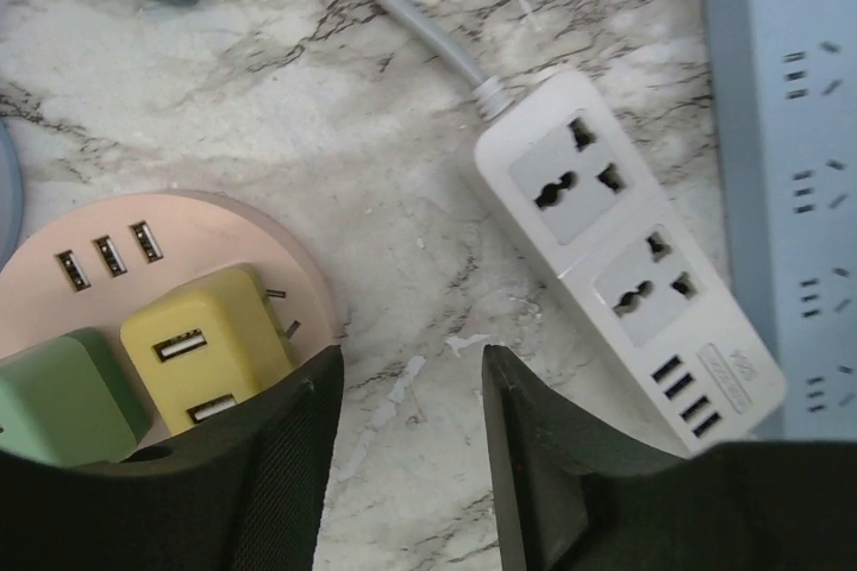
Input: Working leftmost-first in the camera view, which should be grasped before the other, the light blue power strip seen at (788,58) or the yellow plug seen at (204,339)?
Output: The yellow plug.
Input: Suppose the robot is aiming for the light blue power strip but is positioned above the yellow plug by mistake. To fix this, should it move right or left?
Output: Right.
